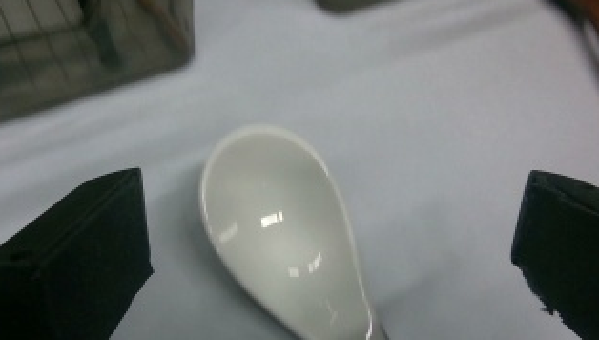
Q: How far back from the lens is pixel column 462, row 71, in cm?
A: Roughly 19.4 centimetres.
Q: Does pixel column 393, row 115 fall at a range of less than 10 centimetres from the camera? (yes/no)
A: No.
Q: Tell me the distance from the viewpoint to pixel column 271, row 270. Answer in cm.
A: Roughly 12.1 centimetres.
